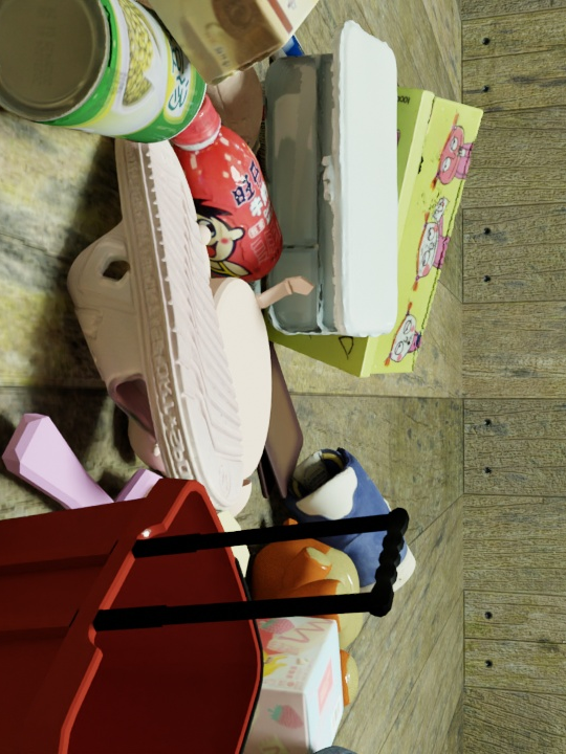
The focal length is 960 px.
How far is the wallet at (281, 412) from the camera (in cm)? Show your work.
Edges: (277, 354), (264, 497)
Actual size parallel to the image plane ≈ 12.4 cm
Size in the image = √((277 - 264)² + (497 - 354)²) = 144 px
Distance = focal length · actual size / size in the image = 960 · 12.4 / 144 = 82.7 cm
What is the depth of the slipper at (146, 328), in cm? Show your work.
Edges: (144, 143), (217, 510)
Actual size parallel to the image plane ≈ 20.2 cm
Size in the image = √((217 - 144)² + (510 - 143)²) = 374 px
Distance = focal length · actual size / size in the image = 960 · 20.2 / 374 = 51.9 cm
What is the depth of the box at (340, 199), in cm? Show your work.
Edges: (346, 21), (350, 337)
Actual size parallel to the image plane ≈ 22.5 cm
Size in the image = √((350 - 346)² + (337 - 21)²) = 316 px
Distance = focal length · actual size / size in the image = 960 · 22.5 / 316 = 68.4 cm
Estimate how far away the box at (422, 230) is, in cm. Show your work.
Edges: (446, 100), (334, 367)
Actual size parallel to the image plane ≈ 23.4 cm
Size in the image = √((446 - 334)² + (367 - 100)²) = 290 px
Distance = focal length · actual size / size in the image = 960 · 23.4 / 290 = 77.5 cm
